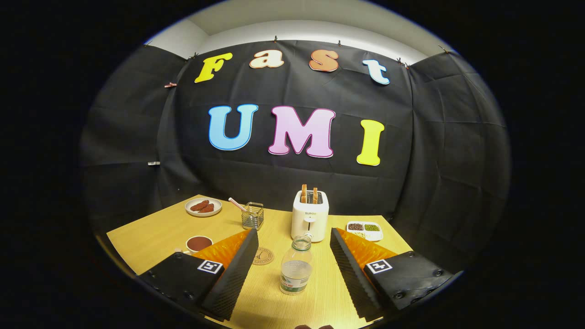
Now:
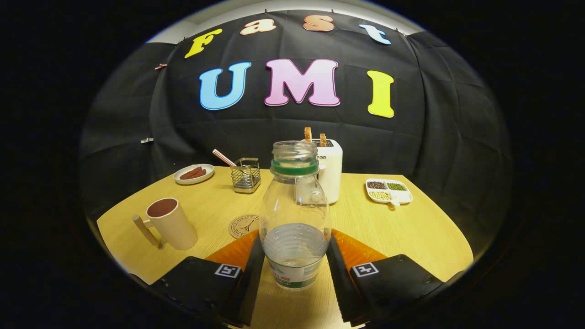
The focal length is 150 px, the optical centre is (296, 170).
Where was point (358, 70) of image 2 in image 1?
[353, 119]
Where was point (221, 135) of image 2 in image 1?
[227, 173]
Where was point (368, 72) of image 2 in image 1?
[362, 121]
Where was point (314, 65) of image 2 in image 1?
[314, 116]
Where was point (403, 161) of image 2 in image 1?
[385, 201]
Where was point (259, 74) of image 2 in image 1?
[265, 119]
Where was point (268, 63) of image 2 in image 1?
[273, 109]
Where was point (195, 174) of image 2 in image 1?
[205, 207]
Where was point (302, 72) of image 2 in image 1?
[303, 123]
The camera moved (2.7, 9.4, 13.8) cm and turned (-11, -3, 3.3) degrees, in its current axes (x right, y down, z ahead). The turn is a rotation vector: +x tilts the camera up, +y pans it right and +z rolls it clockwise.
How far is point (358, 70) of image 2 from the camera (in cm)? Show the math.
Match in image 1: (353, 119)
Lens distortion: too large to triangulate
Depth ≈ 52.8 cm
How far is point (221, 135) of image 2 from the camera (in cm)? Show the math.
Match in image 1: (227, 173)
Lens distortion: too large to triangulate
Depth ≈ 69.8 cm
